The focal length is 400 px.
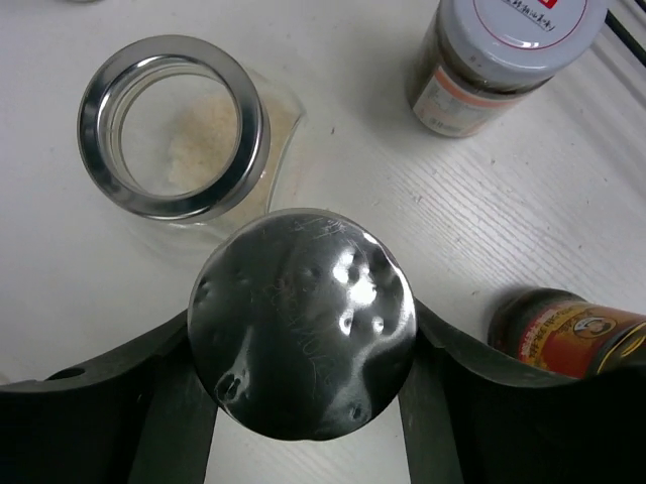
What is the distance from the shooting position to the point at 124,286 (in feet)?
0.799

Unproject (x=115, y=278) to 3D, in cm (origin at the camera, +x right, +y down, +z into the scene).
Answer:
(-12.9, 2.1, 24.4)

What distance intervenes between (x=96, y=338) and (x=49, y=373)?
37 millimetres

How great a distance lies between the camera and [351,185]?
0.243 m

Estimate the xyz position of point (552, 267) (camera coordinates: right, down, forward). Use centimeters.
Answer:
(13.9, 1.4, 24.2)

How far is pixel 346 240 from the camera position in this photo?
0.100 metres

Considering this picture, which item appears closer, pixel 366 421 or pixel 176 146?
pixel 366 421

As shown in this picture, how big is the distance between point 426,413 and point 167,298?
0.621ft

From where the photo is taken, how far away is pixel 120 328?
0.243 metres

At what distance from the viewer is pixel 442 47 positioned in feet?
0.546

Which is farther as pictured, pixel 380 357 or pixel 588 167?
pixel 588 167

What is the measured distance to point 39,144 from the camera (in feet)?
0.802

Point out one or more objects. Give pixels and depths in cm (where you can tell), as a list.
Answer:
- silver-rimmed glass jar [173,125]
- silver-lidded jar [304,304]: 9.5 cm

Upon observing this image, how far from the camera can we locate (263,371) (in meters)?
0.094

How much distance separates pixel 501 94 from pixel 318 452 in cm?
22.0

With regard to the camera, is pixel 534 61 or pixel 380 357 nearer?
pixel 380 357

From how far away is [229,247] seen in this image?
102mm

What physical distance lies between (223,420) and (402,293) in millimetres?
189
